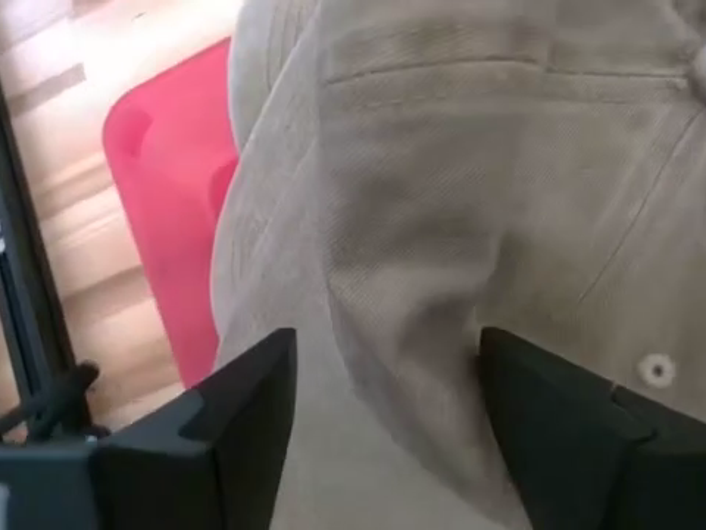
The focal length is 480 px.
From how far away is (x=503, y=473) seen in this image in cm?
9.8

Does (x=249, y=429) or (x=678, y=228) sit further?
(x=678, y=228)

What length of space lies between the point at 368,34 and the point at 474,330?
2.57 inches

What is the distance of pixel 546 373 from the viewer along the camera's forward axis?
7.9 cm

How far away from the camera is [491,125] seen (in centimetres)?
9.9

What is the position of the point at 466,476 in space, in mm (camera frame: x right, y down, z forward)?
(24, 44, 98)

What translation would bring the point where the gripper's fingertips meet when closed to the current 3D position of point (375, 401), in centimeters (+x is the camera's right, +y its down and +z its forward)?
(-0.4, 0.9, -0.7)

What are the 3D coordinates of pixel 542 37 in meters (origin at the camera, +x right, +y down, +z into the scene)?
(0.040, -0.048, 0.101)

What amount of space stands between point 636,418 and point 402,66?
7.2 cm

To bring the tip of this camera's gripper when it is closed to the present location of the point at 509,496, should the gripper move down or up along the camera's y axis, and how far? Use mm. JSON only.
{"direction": "down", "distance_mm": 28}

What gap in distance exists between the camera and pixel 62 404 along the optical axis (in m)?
0.235

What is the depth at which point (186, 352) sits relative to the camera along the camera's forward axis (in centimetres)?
23.2

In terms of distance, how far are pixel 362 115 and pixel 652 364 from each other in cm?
9.0

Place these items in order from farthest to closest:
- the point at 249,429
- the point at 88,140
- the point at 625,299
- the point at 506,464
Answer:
the point at 88,140, the point at 625,299, the point at 506,464, the point at 249,429

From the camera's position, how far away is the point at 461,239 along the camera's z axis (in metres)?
0.098

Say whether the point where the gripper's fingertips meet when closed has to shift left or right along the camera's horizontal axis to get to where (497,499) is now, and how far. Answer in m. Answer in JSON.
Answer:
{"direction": "right", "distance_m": 0.021}

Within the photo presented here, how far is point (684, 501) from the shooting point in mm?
50

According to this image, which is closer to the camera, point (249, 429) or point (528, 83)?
point (249, 429)

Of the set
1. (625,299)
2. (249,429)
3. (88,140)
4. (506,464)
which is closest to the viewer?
(249,429)

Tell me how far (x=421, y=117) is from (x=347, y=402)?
0.067 meters

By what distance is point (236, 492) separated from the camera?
0.216ft

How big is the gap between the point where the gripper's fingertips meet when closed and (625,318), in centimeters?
5.6

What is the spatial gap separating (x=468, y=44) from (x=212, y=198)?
172 mm

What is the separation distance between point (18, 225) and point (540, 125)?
27.3cm

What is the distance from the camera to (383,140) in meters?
0.093

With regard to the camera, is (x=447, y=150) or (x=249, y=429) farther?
(x=447, y=150)

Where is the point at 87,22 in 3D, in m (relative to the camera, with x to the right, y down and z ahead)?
(-0.161, -0.147, 0.286)
